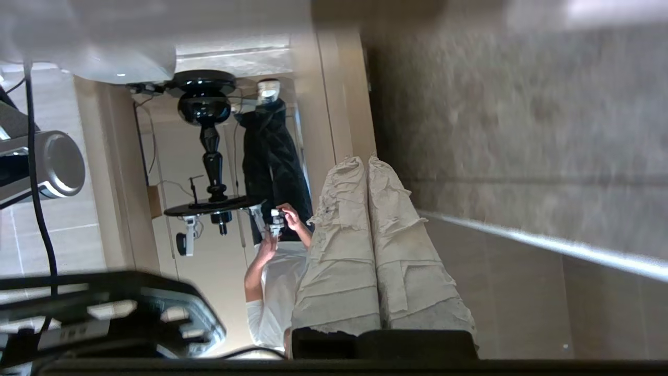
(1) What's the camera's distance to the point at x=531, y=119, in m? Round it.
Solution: around 0.33 m
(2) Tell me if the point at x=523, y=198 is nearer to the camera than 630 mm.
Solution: yes
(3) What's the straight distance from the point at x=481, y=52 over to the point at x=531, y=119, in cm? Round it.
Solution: around 11 cm
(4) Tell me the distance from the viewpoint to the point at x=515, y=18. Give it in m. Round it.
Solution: around 0.33 m
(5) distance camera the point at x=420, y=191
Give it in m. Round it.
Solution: around 0.63 m
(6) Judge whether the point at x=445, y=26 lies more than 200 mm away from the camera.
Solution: yes
